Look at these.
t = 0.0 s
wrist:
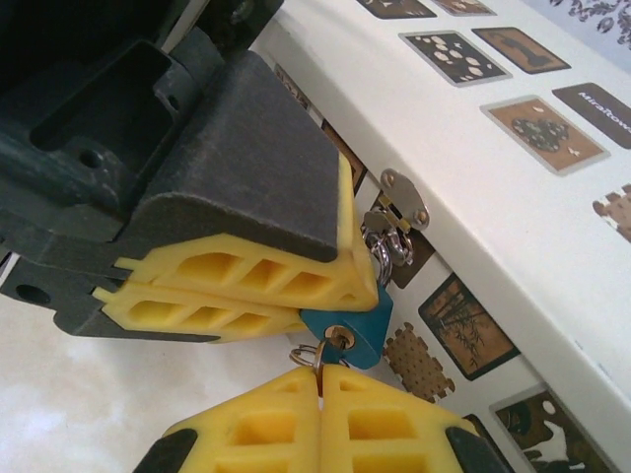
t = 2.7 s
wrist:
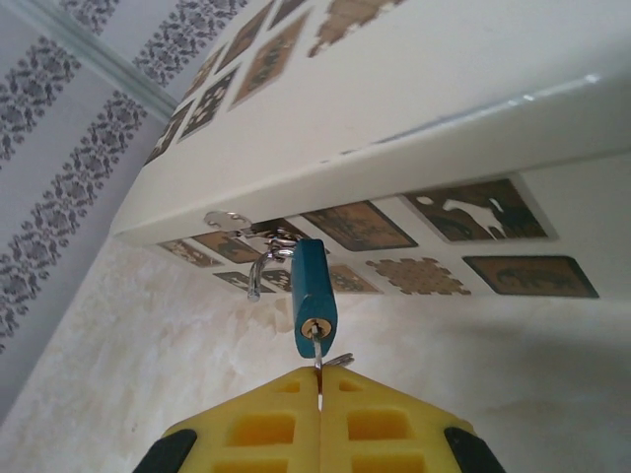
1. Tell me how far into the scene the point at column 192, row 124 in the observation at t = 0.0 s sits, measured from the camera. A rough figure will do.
71 mm.
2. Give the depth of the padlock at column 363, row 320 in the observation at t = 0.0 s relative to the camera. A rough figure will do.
102 mm.
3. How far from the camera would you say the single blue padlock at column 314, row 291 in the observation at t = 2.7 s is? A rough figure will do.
100 mm.
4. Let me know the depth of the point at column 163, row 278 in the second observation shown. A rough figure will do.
356 mm.
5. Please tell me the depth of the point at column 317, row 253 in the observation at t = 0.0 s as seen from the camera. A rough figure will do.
75 mm.
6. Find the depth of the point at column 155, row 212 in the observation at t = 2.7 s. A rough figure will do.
159 mm.
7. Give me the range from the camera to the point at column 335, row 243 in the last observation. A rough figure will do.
125 mm.
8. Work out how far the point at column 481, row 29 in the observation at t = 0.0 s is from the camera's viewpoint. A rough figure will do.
186 mm.
